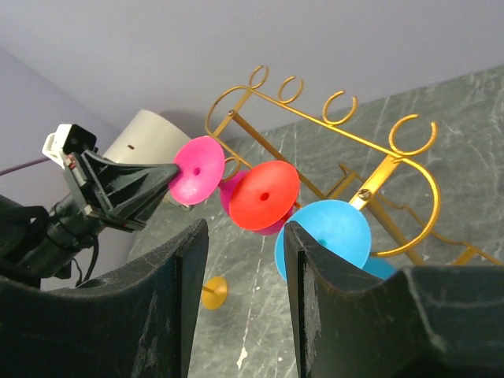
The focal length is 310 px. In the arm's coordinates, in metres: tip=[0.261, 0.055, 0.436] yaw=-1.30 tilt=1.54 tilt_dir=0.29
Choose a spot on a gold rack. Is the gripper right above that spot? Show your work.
Gold rack: at (368, 197)
Spot straight below the gripper: (420, 351)
Gap right in the picture ≈ 0.039 m (measured parallel to the ground, though from here the point appears left of the landing spot)
Gap up in the picture ≈ 0.059 m
Picture right, in the arm's axes = (cos(yaw), sin(yaw)) = (cos(-1.30), sin(-1.30)) = (0.267, -0.964)
Picture up, in the arm's axes = (-sin(yaw), cos(yaw)) = (0.964, 0.267)
Move = gap right * picture right + gap up * picture up = 0.039 * (0.267, -0.964) + 0.059 * (0.964, 0.267) = (0.067, -0.022) m
New position = tip + move = (0.261, 0.055) + (0.067, -0.022) = (0.328, 0.033) m
Length of the move = sqrt(0.067^2 + (-0.022)^2) = 0.071 m
Lined up (within 0.02 m)? 0.071 >= 0.02, so no
